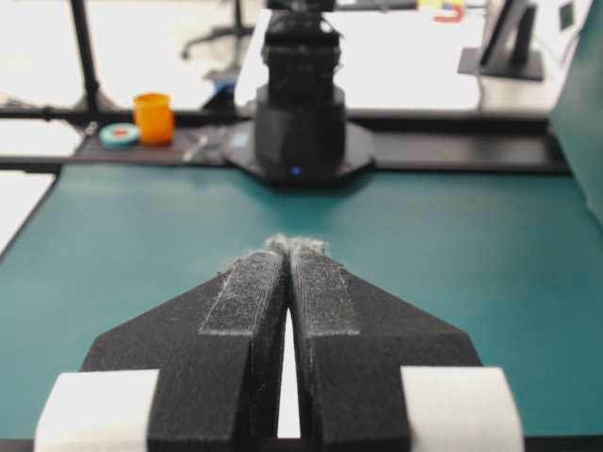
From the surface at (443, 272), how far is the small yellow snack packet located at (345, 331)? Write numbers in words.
Small yellow snack packet not found.
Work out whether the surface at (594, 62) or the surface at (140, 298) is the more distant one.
The surface at (594, 62).
